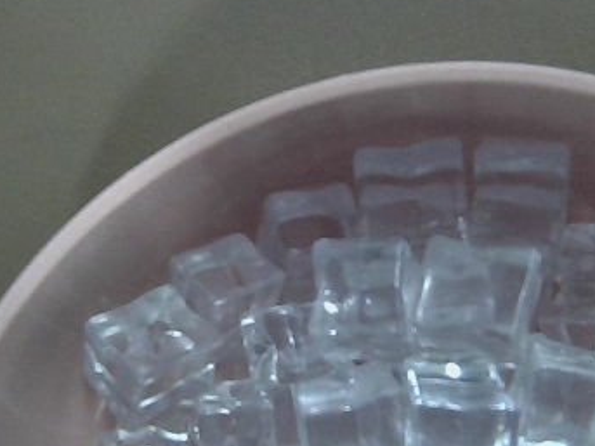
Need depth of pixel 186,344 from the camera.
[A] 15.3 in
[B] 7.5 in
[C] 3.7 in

[B]

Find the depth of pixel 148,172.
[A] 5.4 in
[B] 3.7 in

[A]

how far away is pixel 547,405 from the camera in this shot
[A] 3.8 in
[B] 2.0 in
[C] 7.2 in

[C]

